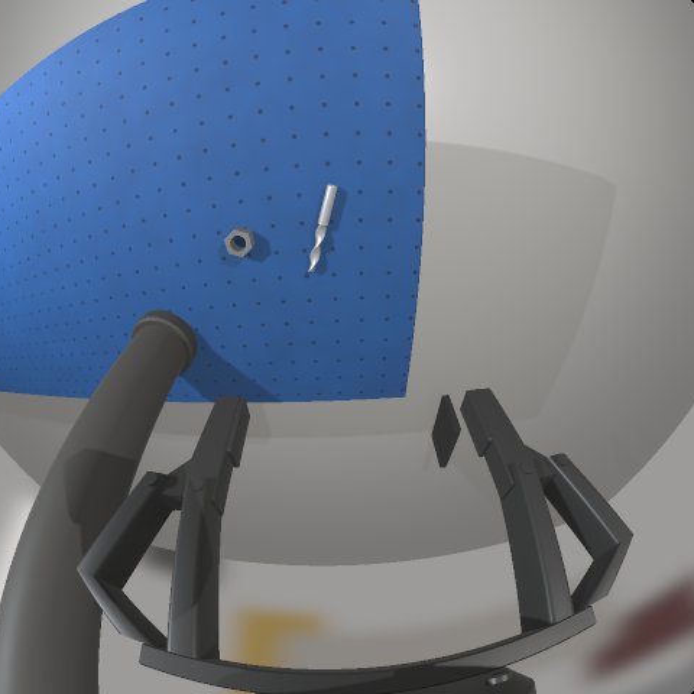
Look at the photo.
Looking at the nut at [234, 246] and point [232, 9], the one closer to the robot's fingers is the nut at [234, 246].
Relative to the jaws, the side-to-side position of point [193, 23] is 13 centimetres left.
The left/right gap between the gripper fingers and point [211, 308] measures 14 centimetres left.
